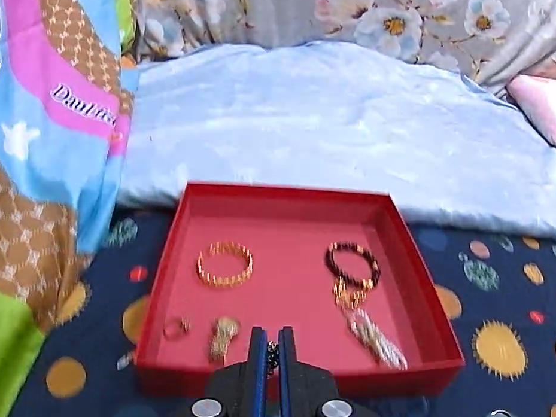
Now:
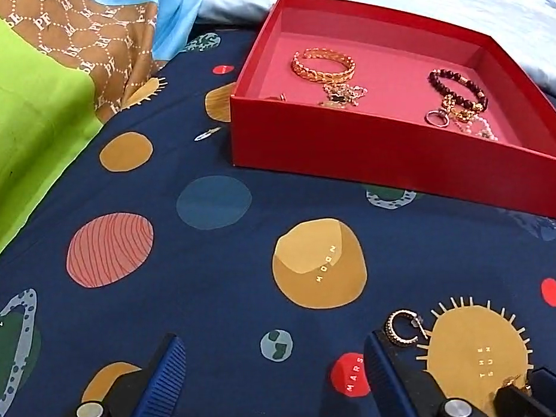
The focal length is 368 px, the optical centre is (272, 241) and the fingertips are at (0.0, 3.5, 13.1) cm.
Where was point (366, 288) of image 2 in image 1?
out of view
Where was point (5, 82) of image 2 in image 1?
out of view
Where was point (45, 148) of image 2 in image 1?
[3, 371]
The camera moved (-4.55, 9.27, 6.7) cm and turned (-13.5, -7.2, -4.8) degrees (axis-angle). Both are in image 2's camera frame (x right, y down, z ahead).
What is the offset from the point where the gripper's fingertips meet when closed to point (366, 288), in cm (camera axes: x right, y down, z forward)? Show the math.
In image 1: out of view, so can't triangulate
Depth ≈ 17.2 cm
Right of the camera = (x − centre x) × depth ÷ focal length = (366 − 272) × 17.2 ÷ 368 = 4.4 cm
Down from the camera = (y − centre y) × depth ÷ focal length = (288 − 241) × 17.2 ÷ 368 = 2.2 cm
Offset = (right, down, depth) − fingertips = (4.4, 2.2, 17.2) − (0.0, 3.5, 13.1) = (4.4, -1.3, 4.1) cm
Would closing now pinch that exact spot? no
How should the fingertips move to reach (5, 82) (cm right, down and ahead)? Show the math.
In image 1: out of view, so can't triangulate
Depth ≈ 16.5 cm
Right of the camera ≈ -16.2 cm
Down from the camera ≈ -9.7 cm
Offset = (right, down, depth) − fingertips = (-16.2, -9.7, 16.5) − (0.0, 3.5, 13.1) = (-16.2, -13.2, 3.4) cm
Would closing now pinch that exact spot? no
